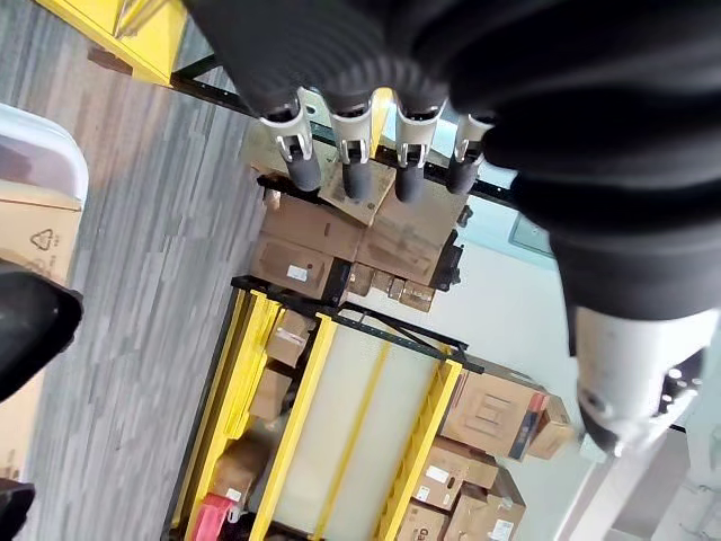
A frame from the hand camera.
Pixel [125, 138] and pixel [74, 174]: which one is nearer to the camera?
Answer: pixel [74, 174]
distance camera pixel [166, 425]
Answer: Depth: 1.6 metres.
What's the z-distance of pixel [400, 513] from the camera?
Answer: Approximately 1.8 metres.
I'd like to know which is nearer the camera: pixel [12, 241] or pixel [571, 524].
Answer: It looks like pixel [12, 241] is nearer.
